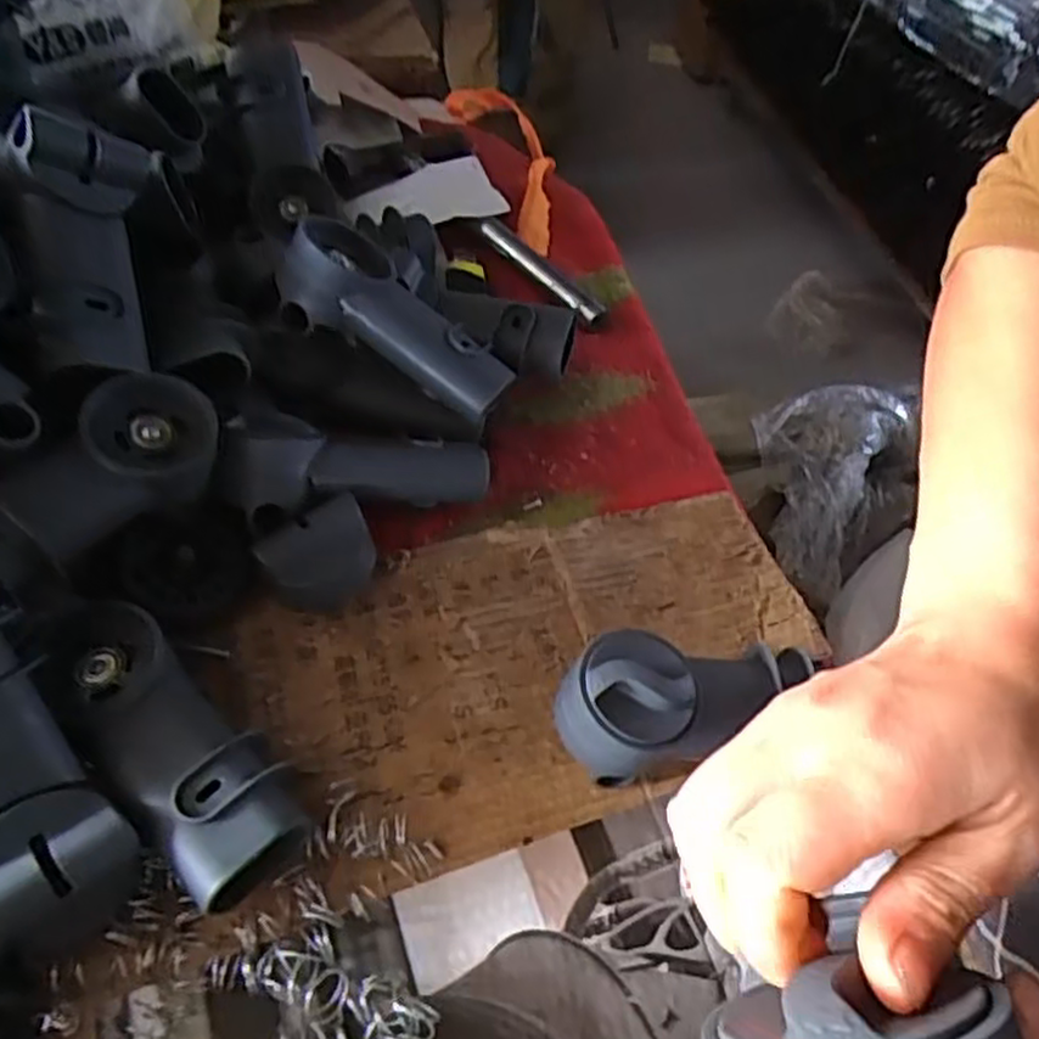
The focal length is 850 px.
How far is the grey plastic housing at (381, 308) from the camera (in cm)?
53.6
